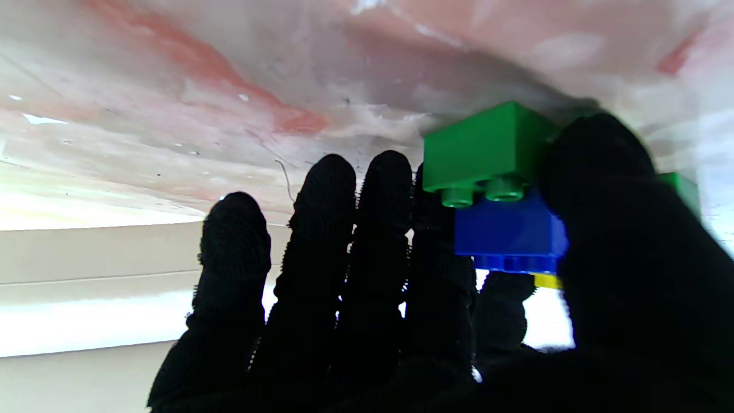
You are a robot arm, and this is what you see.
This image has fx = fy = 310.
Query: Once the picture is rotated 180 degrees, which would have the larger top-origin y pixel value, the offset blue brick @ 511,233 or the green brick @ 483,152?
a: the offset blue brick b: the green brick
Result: b
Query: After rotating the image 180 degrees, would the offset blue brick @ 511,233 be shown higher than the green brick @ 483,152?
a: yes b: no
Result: a
